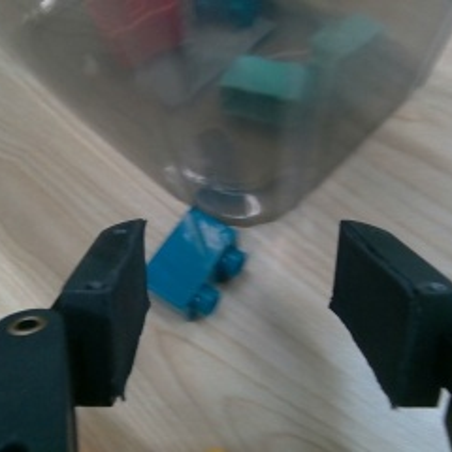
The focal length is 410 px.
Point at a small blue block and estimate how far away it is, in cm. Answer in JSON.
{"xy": [194, 268], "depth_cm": 13.0}
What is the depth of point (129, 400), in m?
0.13
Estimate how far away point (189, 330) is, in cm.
13.6
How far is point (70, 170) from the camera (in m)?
0.18
